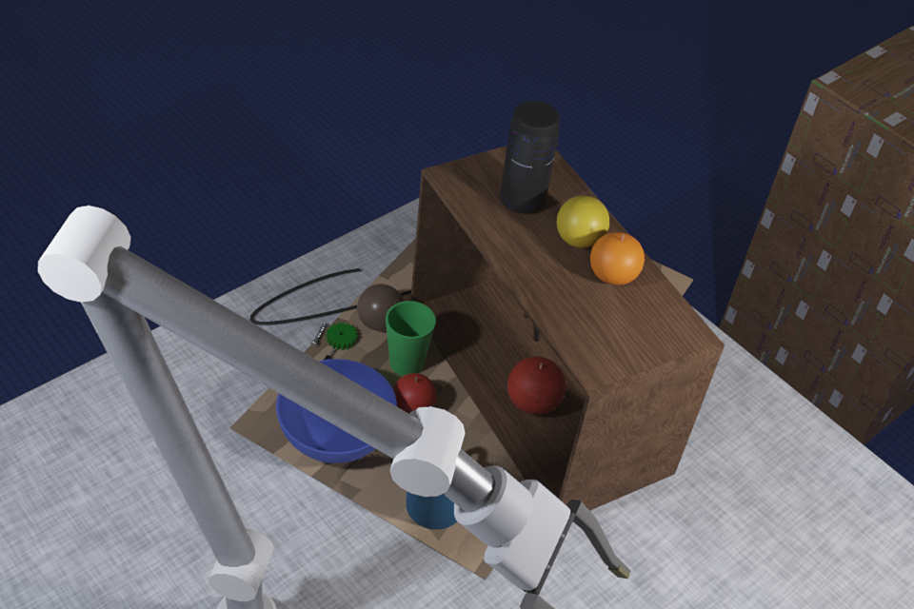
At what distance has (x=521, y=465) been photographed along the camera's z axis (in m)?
1.601

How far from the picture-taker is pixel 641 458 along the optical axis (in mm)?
1532

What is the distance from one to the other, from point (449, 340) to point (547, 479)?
0.273 m

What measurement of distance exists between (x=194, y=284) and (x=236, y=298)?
1.265m

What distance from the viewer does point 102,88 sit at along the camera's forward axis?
3494mm

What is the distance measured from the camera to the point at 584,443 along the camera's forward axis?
4.675 ft

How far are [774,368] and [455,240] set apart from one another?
145.6 cm

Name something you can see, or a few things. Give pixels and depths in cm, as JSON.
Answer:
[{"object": "jar", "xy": [529, 157], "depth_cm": 147.3}, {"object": "gear", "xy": [342, 336], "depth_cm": 172.3}]

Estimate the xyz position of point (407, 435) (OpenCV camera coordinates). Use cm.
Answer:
(-4.4, 11.5, 104.1)

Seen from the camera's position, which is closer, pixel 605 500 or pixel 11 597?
pixel 11 597

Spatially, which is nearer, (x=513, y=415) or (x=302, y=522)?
(x=302, y=522)

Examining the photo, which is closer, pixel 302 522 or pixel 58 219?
pixel 302 522

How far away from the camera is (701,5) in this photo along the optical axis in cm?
408.8

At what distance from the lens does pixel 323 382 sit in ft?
3.355

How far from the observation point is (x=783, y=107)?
3727 millimetres

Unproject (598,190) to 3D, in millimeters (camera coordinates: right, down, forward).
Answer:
(404, -325, 3377)

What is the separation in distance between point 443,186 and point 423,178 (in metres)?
0.039

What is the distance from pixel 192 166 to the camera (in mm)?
3296
